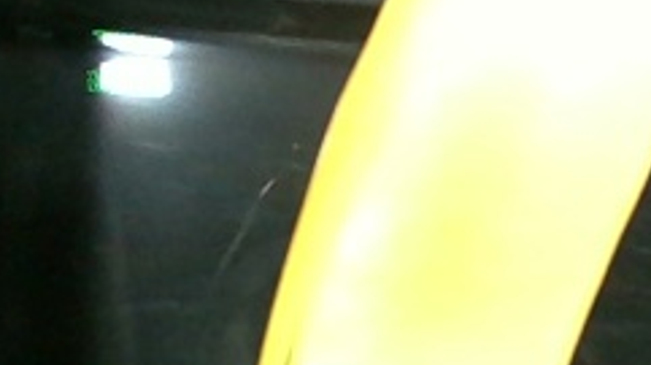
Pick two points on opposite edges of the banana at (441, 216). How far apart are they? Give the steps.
Real span ≈ 3.5 cm
Edge pixels: (315, 176), (603, 268)
Span in the image = √((603 − 315)² + (268 − 176)²) = 302 px
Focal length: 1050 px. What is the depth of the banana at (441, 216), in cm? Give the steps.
Distance = focal length × real span ÷ span in the image = 1050 × 3.5 ÷ 302 = 12.2 cm
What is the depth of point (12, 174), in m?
0.345
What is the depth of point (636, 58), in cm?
11.5
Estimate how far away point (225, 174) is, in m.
0.346
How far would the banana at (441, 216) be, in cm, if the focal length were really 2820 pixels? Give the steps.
Distance = focal length × real span ÷ span in the image = 2820 × 3.5 ÷ 302 = 32.7 cm
